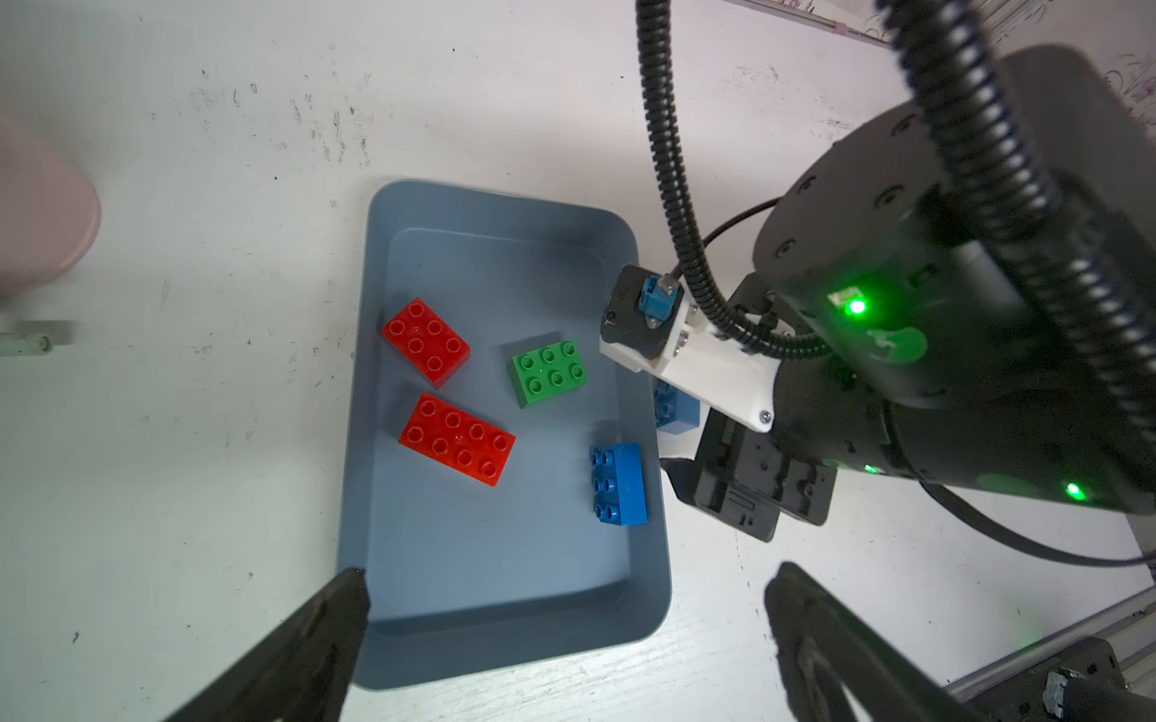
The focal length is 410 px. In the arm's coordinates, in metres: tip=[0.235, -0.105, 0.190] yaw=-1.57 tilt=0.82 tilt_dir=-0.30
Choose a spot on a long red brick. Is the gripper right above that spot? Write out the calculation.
Long red brick: pixel (456, 438)
Going straight down, the gripper lands at: (486, 526)
Offset right in the image ≈ -0.023 m
Offset up in the image ≈ 0.049 m
Image right, in the arm's axes = (cos(yaw), sin(yaw)) = (cos(-1.57), sin(-1.57)) = (0.001, -1.000)
Image up, in the arm's axes = (-sin(yaw), cos(yaw)) = (1.000, 0.001)
Move = offset right × image right + offset up × image up = -0.023 × (0.001, -1.000) + 0.049 × (1.000, 0.001) = (0.049, 0.023) m
Target = tip + move = (0.235, -0.105) + (0.049, 0.023) = (0.284, -0.082) m
Length of the move = √(0.049² + 0.023²) = 0.054 m
Lined up (within 0.02 m)? 0.054 ≥ 0.02, so no
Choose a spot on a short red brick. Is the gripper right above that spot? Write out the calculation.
Short red brick: pixel (425, 342)
Going straight down, the gripper lands at: (486, 526)
Offset right in the image ≈ -0.047 m
Offset up in the image ≈ 0.106 m
Image right, in the arm's axes = (cos(yaw), sin(yaw)) = (cos(-1.57), sin(-1.57)) = (0.001, -1.000)
Image up, in the arm's axes = (-sin(yaw), cos(yaw)) = (1.000, 0.001)
Move = offset right × image right + offset up × image up = -0.047 × (0.001, -1.000) + 0.106 × (1.000, 0.001) = (0.106, 0.047) m
Target = tip + move = (0.235, -0.105) + (0.106, 0.047) = (0.341, -0.058) m
Length of the move = √(0.106² + 0.047²) = 0.116 m
Lined up (within 0.02 m)? 0.116 ≥ 0.02, so no
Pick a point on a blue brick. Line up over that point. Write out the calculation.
Blue brick: pixel (618, 485)
Going straight down, the gripper lands at: (486, 526)
Offset right in the image ≈ 0.080 m
Offset up in the image ≈ 0.024 m
Image right, in the arm's axes = (cos(yaw), sin(yaw)) = (cos(-1.57), sin(-1.57)) = (0.001, -1.000)
Image up, in the arm's axes = (-sin(yaw), cos(yaw)) = (1.000, 0.001)
Move = offset right × image right + offset up × image up = 0.080 × (0.001, -1.000) + 0.024 × (1.000, 0.001) = (0.024, -0.080) m
Target = tip + move = (0.235, -0.105) + (0.024, -0.080) = (0.259, -0.185) m
Length of the move = √(0.024² + (-0.080)²) = 0.084 m
Lined up to begin with (within 0.02 m)? 0.084 ≥ 0.02, so no
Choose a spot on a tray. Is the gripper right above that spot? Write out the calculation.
Tray: pixel (500, 200)
Going straight down, the gripper lands at: (486, 526)
Offset right in the image ≈ -0.005 m (measured in the arm's xy plane; from this camera angle, the point appears right of the landing spot)
Offset up in the image ≈ 0.208 m
Image right, in the arm's axes = (cos(yaw), sin(yaw)) = (cos(-1.57), sin(-1.57)) = (0.001, -1.000)
Image up, in the arm's axes = (-sin(yaw), cos(yaw)) = (1.000, 0.001)
Move = offset right × image right + offset up × image up = -0.005 × (0.001, -1.000) + 0.208 × (1.000, 0.001) = (0.208, 0.005) m
Target = tip + move = (0.235, -0.105) + (0.208, 0.005) = (0.443, -0.100) m
Length of the move = √(0.208² + 0.005²) = 0.208 m
Lined up (within 0.02 m)? 0.208 ≥ 0.02, so no
